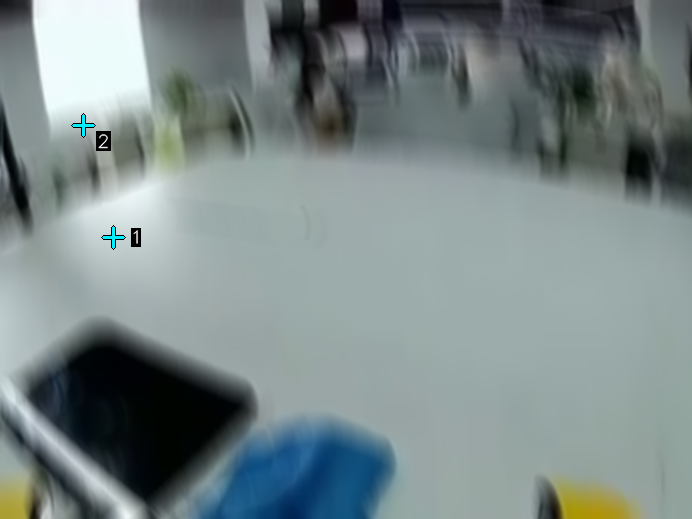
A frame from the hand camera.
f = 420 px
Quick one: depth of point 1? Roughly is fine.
657 mm
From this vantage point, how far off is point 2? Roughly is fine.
4335 mm
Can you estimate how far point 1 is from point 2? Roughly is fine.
4921 mm
